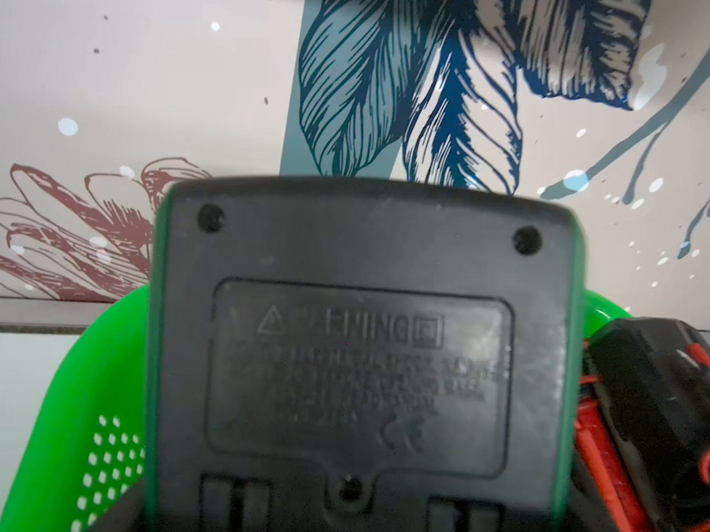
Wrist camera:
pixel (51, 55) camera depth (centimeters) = 18.2
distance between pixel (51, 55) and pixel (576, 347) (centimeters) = 26.1
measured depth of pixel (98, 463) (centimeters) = 14.3
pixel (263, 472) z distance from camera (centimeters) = 6.1
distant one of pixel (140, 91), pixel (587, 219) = pixel (587, 219)
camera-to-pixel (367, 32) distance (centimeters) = 20.2
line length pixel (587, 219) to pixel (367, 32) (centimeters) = 27.3
